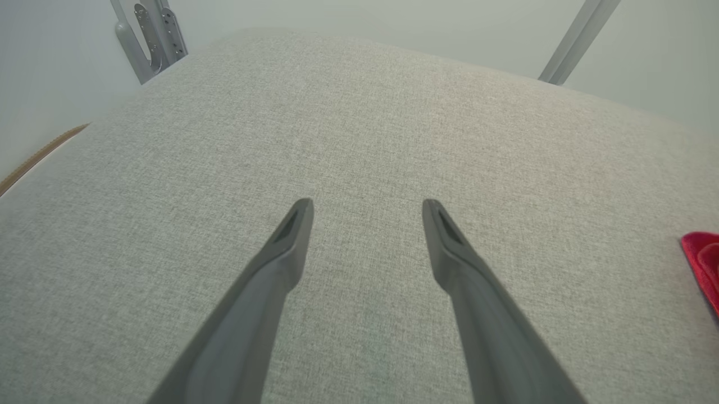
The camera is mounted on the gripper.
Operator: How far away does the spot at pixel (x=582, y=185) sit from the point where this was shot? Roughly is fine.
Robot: Close to 22 cm.
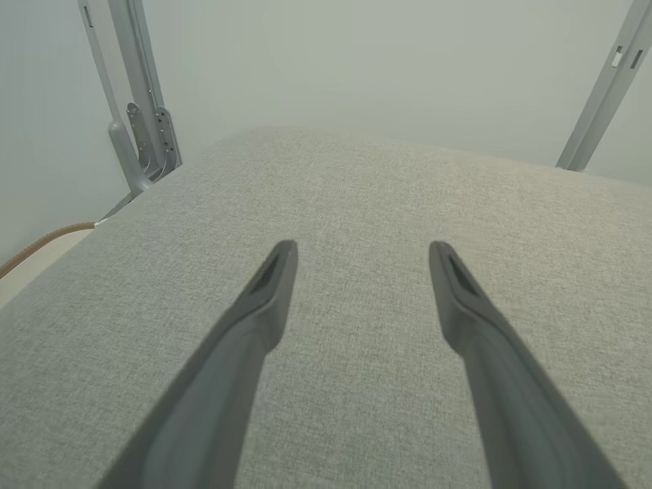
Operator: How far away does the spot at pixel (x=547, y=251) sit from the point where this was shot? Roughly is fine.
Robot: Close to 26 cm.
